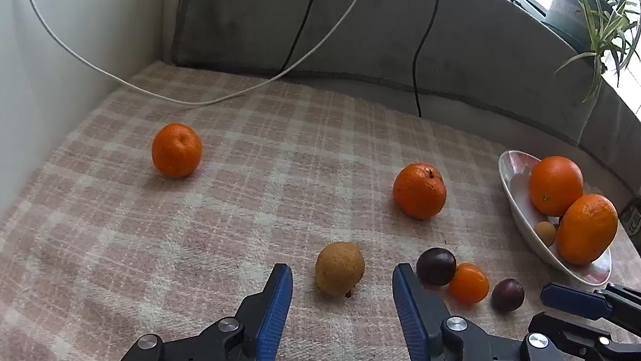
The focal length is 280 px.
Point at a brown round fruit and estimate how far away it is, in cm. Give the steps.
Position in the image: (340, 267)
Endpoints: (334, 297), (345, 241)
Span in pixels = √((345 − 334)² + (297 − 241)²) = 57 px
True span ≈ 3.0 cm
Distance = focal length × true span / span in pixels = 280 × 3.0 / 57 = 14.7 cm
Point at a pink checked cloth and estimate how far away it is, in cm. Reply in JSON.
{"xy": [257, 177], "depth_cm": 19.3}
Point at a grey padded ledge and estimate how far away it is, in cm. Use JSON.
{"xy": [379, 26], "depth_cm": 29.1}
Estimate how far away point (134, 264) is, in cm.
12.0
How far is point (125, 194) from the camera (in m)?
0.15
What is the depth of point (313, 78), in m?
0.34
